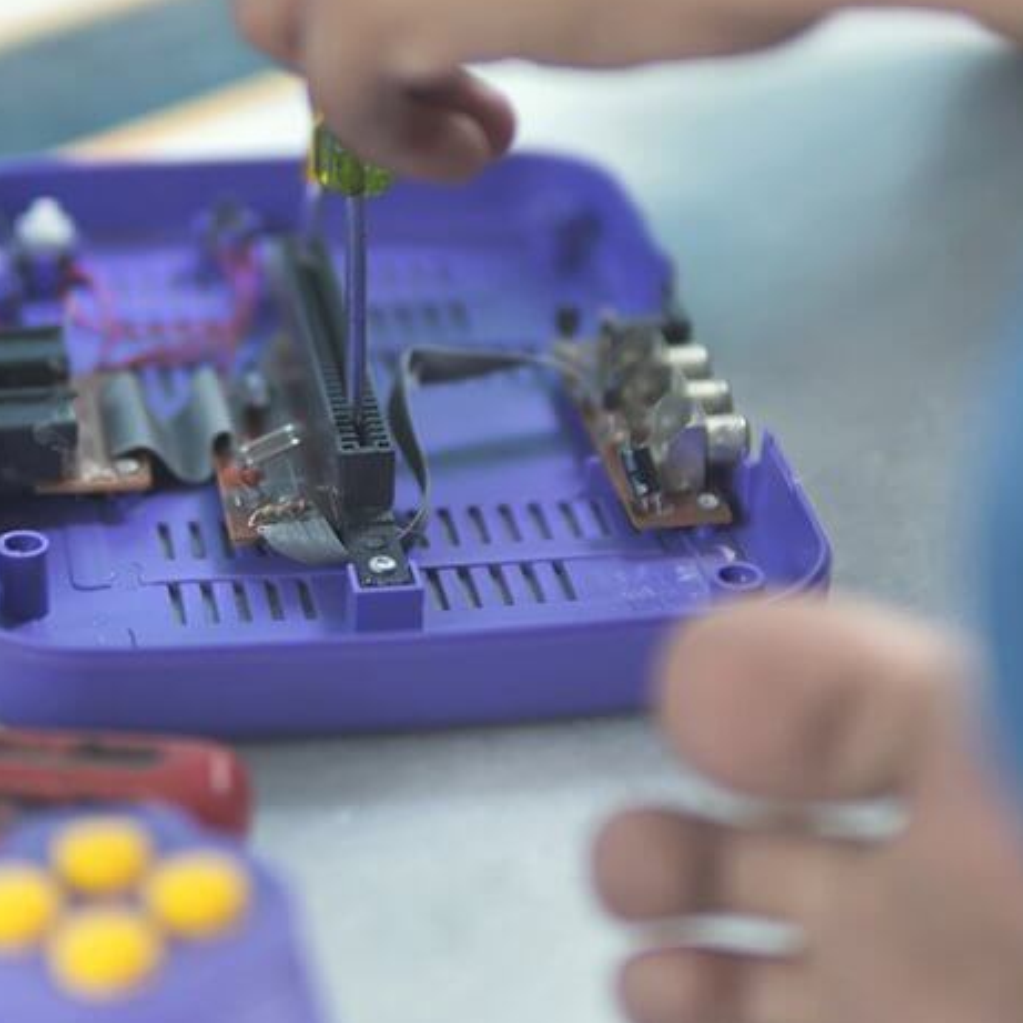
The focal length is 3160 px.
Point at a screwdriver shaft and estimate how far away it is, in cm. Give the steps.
Location: (358, 305)
Opposite edges: (358, 196), (358, 436)
Size in the image = 436 - 196 = 240 px
Actual size ≈ 4.3 cm
Depth = focal length * actual size / size in the image = 3160 * 4.3 / 240 = 56.6 cm
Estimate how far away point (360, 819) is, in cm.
52.0
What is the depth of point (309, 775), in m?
0.528
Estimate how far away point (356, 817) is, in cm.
52.1
